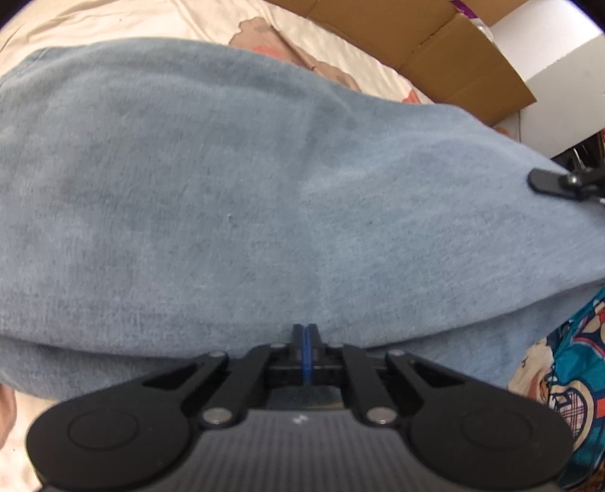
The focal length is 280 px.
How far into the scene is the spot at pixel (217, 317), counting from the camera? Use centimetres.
12.4 cm
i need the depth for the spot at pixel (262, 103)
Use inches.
6.7 in
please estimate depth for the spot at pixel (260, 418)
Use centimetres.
5.7 cm
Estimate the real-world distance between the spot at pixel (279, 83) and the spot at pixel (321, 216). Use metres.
0.108 m
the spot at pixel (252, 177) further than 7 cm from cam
yep
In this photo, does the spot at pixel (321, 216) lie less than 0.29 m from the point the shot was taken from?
yep
